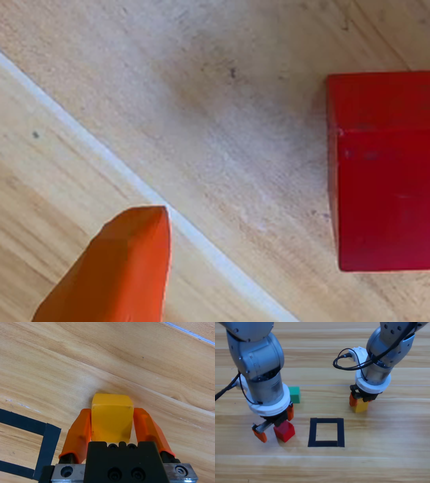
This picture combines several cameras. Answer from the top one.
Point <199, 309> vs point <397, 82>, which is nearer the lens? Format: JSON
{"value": "point <397, 82>"}
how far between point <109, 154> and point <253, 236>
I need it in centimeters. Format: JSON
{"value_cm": 5.1}
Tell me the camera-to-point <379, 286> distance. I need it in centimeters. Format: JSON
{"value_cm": 20.3}
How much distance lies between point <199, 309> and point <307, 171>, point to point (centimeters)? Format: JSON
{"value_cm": 6.4}
